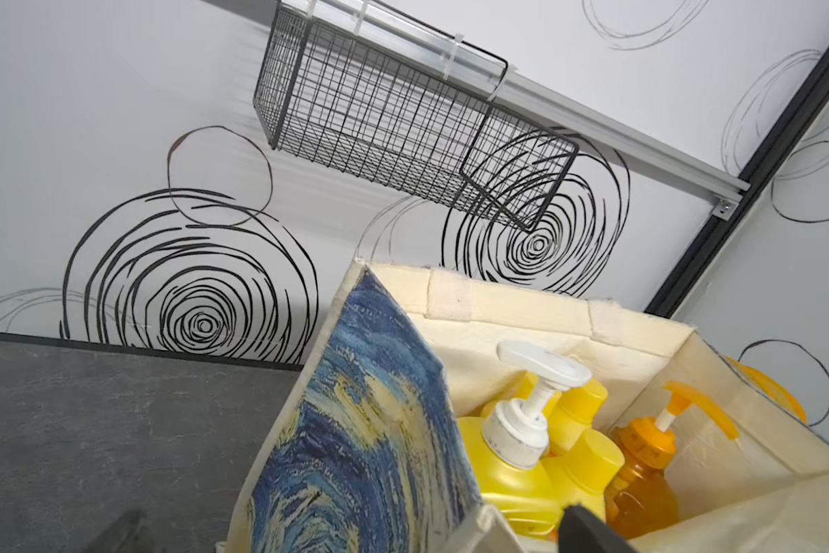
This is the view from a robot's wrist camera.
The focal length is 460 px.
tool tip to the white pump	20cm
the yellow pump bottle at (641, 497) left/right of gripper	right
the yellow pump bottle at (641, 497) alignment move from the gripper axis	right: 23cm, down: 23cm
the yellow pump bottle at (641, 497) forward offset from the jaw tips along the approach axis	18cm
